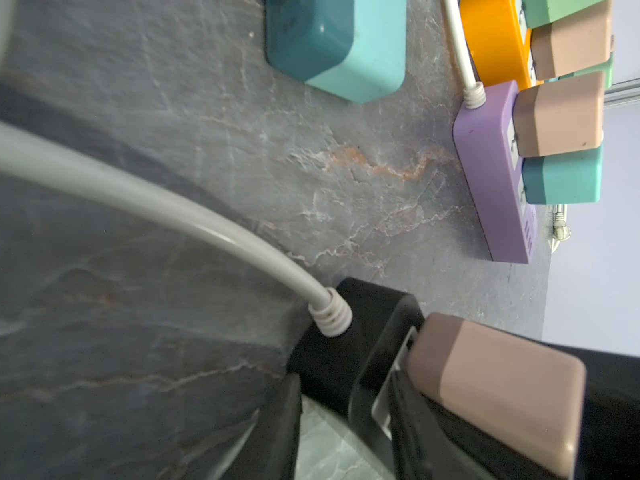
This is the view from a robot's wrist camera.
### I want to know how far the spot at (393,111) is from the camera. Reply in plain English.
From where the picture was taken, the spot at (393,111) is about 13.7 centimeters away.

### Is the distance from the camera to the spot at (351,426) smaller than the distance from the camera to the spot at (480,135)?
Yes

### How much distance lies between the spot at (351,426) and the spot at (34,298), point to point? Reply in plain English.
The spot at (351,426) and the spot at (34,298) are 8.2 centimeters apart.

